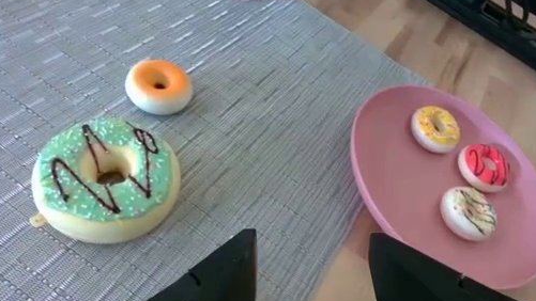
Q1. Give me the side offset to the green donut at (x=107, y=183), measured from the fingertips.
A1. left: 122 mm

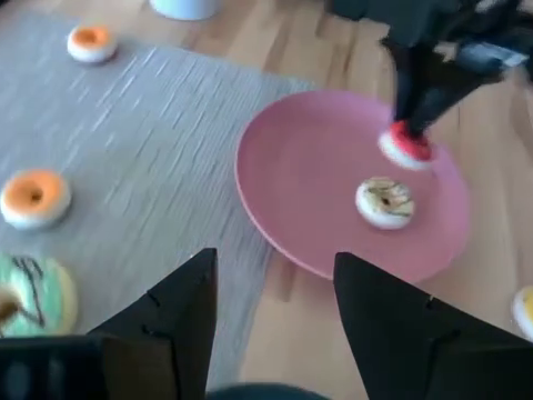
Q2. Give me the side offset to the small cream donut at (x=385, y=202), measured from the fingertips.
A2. right: 101 mm

